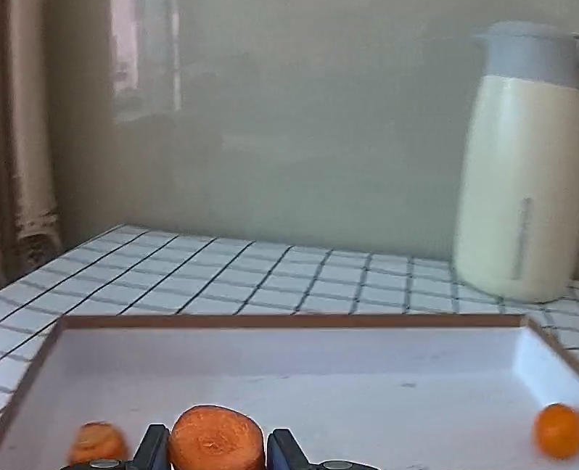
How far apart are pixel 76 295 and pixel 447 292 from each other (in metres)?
0.365

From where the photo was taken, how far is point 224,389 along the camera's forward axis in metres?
0.339

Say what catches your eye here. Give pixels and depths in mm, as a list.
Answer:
- carrot chunk (219, 467): 128 mm
- small orange fruit (560, 431): 274 mm

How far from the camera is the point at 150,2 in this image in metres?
0.643

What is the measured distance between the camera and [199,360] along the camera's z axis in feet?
1.142

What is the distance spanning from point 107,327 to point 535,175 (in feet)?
1.309

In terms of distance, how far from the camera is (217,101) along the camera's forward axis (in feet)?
2.153

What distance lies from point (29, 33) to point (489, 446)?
675 mm

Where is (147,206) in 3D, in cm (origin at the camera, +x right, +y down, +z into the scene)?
(-19.0, -4.1, 71.4)

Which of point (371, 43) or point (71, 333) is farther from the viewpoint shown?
point (371, 43)

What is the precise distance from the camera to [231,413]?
142 mm

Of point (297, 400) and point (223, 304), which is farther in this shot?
point (223, 304)

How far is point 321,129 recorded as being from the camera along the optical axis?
63.6 cm

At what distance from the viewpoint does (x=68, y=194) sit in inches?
29.16

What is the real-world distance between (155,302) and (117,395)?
0.528 feet

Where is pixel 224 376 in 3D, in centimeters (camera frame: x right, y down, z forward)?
(-4.3, 9.4, 35.2)

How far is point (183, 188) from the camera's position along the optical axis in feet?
2.280

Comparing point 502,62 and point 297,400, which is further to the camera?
point 502,62
